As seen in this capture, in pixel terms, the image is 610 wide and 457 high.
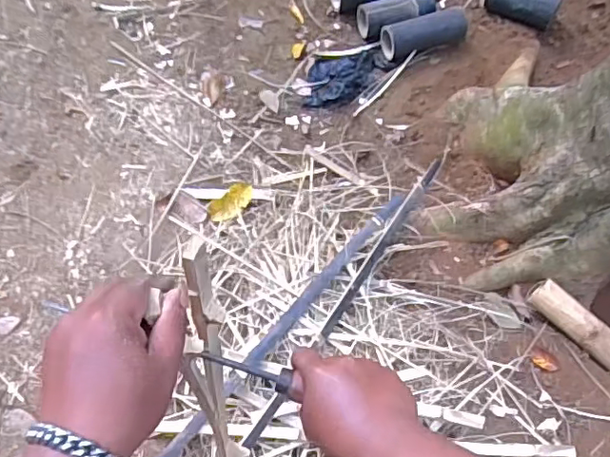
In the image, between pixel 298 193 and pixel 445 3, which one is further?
pixel 445 3

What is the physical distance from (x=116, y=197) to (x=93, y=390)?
4.021 ft

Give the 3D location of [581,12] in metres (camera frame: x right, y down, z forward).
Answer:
(0.881, -0.664, 1.918)

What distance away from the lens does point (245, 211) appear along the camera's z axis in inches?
58.28

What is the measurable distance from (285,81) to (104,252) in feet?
2.406

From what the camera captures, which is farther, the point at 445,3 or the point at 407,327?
the point at 445,3

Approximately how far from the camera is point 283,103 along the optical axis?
1.691 meters

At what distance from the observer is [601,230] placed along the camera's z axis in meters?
1.233

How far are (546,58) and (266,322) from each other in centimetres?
127.2

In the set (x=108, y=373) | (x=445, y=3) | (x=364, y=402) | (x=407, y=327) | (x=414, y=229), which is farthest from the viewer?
(x=445, y=3)

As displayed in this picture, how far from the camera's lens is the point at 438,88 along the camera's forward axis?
5.831 feet

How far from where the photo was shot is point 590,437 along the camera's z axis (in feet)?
3.822

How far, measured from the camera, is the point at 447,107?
1.677m

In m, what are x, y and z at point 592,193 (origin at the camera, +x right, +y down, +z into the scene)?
(0.612, -0.066, 1.219)

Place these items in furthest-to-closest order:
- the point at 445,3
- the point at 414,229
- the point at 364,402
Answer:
the point at 445,3
the point at 414,229
the point at 364,402

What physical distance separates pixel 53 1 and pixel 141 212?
789 mm

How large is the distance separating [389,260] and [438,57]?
30.70 inches

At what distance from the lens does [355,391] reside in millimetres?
446

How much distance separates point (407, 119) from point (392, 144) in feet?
0.380

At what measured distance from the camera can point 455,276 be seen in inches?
54.30

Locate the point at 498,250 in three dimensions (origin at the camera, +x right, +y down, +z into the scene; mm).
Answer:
(485, 63, 1413)

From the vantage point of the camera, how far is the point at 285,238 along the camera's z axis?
1381 millimetres

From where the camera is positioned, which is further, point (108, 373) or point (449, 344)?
point (449, 344)
